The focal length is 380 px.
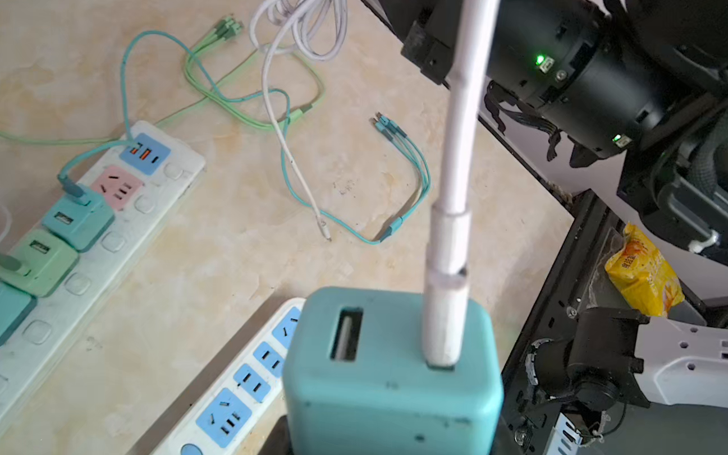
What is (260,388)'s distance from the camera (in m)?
0.354

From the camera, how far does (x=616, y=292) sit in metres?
0.571

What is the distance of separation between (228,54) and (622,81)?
18.04 inches

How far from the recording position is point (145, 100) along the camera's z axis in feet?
1.440

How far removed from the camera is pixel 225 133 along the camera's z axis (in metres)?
0.458

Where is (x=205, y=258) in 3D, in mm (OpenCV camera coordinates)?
(-165, 30, 404)

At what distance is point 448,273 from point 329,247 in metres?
0.393

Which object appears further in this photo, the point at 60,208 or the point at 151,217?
the point at 151,217

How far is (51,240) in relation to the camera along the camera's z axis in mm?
301

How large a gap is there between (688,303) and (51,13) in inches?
39.23

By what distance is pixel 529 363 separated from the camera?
46.7cm

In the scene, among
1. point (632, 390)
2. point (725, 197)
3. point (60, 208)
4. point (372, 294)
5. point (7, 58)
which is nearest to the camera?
point (372, 294)

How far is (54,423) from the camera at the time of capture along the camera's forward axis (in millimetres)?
325

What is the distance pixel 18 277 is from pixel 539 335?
539 mm

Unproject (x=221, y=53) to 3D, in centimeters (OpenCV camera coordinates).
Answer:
(-18.2, -21.1, 49.2)

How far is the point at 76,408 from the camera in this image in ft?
1.090

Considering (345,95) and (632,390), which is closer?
(632,390)

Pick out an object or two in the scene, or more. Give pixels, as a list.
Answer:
- white cable [454,162]
